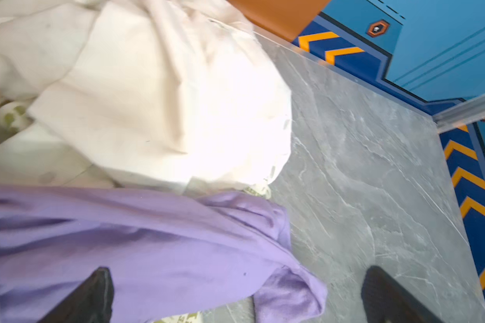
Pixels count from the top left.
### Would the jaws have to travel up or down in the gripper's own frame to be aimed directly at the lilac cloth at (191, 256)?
down

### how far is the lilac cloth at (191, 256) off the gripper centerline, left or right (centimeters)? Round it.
left: 4cm

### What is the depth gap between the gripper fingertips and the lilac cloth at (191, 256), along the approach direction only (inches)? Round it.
4in

